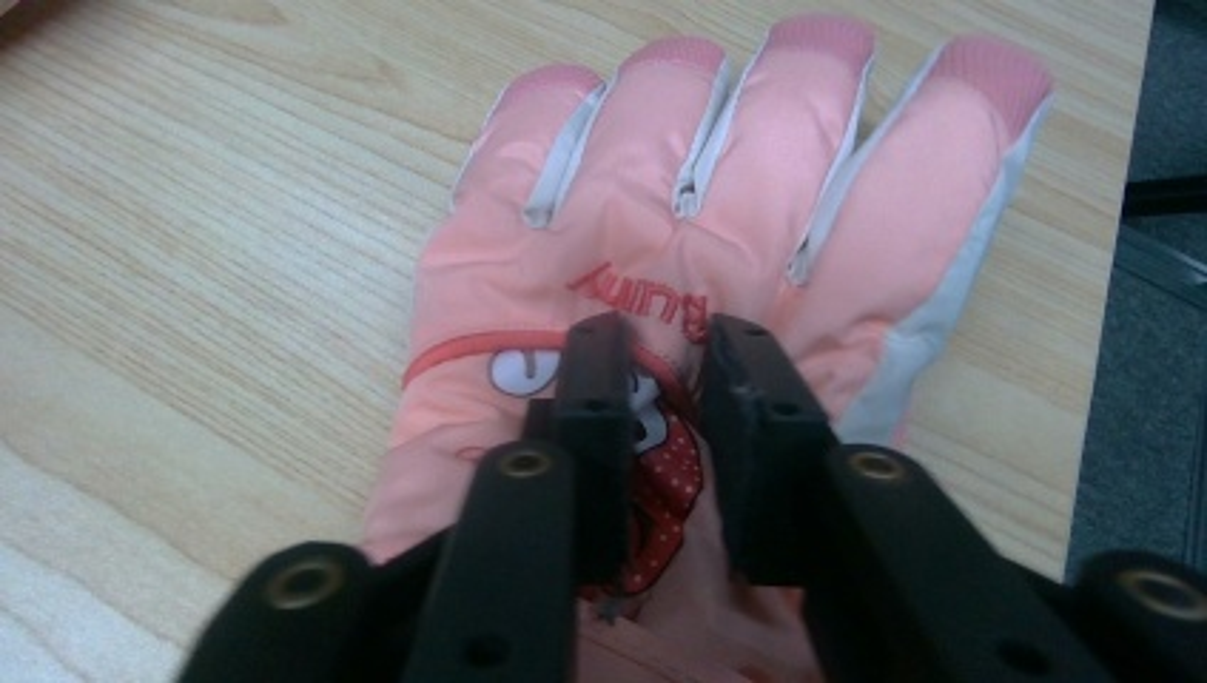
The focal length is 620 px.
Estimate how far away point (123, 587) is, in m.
0.10
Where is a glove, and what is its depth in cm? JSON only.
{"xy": [667, 197], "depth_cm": 11.1}
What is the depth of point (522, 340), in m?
0.10
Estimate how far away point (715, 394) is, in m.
0.09
